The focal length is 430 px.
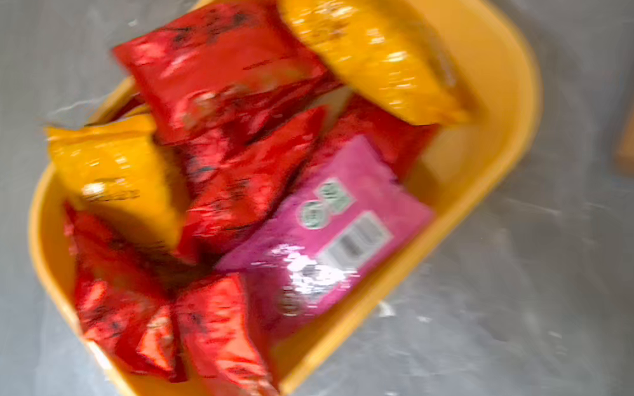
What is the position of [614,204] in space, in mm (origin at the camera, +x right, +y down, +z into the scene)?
(161, 4, 282)

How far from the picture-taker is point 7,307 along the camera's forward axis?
0.834 ft

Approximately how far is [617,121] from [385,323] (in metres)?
0.171

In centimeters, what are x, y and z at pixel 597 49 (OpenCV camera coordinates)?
(15.9, -8.1, 29.7)

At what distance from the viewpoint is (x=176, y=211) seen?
207 millimetres

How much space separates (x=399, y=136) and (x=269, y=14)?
9.4cm

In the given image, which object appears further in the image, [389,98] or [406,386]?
[406,386]

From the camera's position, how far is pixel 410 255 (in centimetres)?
20.9

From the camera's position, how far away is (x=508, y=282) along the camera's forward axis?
0.892 ft

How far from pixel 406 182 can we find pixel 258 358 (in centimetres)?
13.4

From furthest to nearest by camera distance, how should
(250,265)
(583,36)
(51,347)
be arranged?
(583,36)
(51,347)
(250,265)

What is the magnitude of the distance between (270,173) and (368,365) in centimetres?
12.3

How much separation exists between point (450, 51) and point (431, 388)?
0.563 ft

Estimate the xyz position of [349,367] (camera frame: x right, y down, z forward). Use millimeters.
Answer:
(17, 93, 260)

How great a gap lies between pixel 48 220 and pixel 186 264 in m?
0.084

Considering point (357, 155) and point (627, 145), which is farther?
point (627, 145)

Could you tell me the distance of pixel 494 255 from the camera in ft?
0.899

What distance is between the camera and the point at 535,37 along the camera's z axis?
0.297 m

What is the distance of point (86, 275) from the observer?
176mm

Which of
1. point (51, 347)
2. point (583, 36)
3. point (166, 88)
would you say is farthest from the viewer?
point (583, 36)

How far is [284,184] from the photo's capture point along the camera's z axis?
0.733 feet

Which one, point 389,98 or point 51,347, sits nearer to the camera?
point 389,98

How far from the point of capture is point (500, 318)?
0.268 meters
